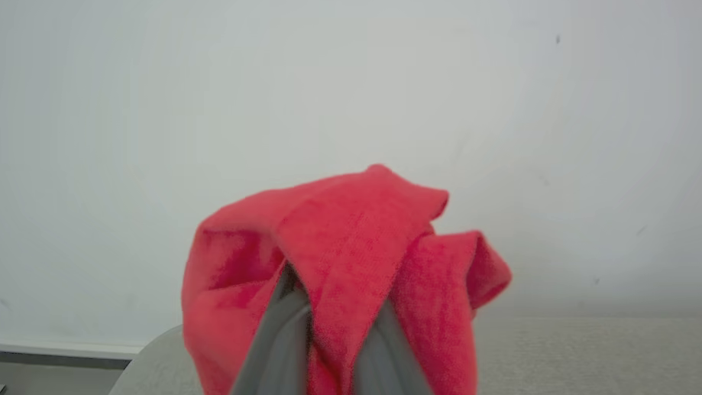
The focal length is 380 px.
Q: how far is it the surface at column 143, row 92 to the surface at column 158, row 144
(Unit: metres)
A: 0.071 m
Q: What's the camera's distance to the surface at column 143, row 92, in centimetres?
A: 45.4 cm
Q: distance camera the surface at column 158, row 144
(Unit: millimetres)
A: 490 mm
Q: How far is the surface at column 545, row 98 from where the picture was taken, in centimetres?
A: 43.1 cm
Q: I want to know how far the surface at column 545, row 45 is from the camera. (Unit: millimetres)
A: 403 mm
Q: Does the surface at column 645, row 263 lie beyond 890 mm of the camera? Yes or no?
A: no
